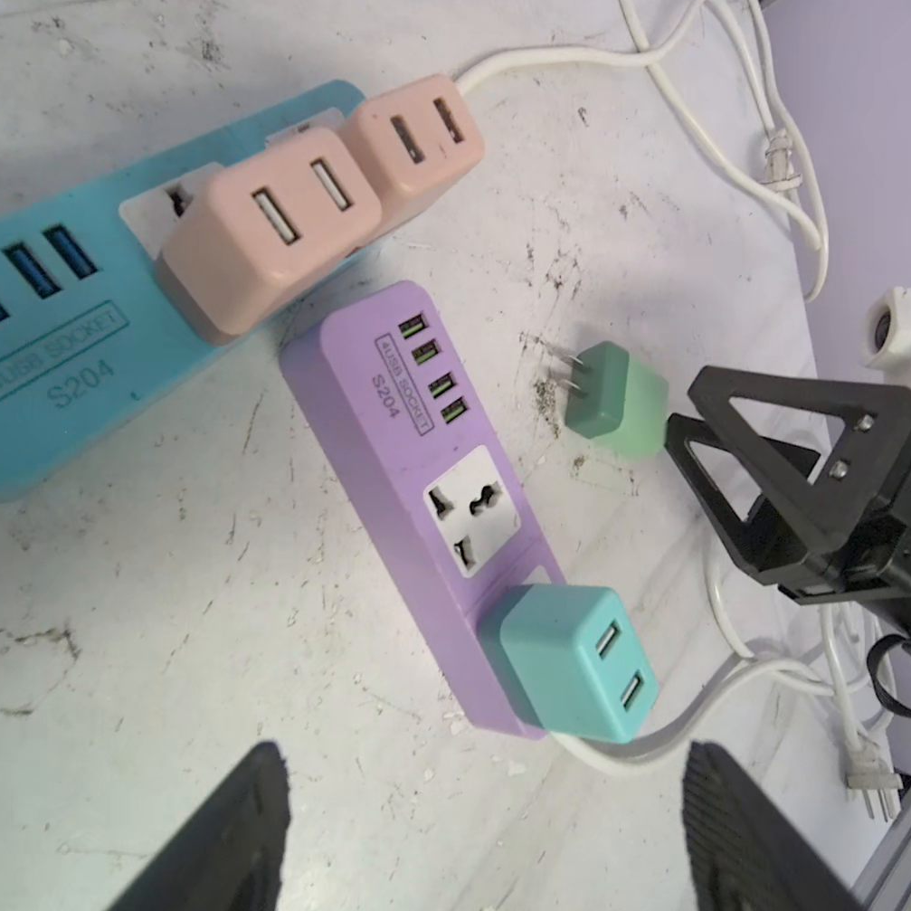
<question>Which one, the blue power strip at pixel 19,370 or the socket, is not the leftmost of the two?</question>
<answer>The socket.</answer>
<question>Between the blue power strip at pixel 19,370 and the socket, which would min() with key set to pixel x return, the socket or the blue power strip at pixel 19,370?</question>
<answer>The blue power strip.</answer>
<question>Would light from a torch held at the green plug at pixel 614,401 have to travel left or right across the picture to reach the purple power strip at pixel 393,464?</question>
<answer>Left.</answer>
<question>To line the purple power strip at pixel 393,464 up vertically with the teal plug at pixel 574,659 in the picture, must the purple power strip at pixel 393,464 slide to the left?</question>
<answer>No.</answer>
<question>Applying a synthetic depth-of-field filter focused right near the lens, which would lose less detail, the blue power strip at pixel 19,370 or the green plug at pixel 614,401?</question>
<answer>The blue power strip.</answer>
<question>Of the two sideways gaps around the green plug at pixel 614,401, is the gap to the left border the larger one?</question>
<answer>Yes.</answer>
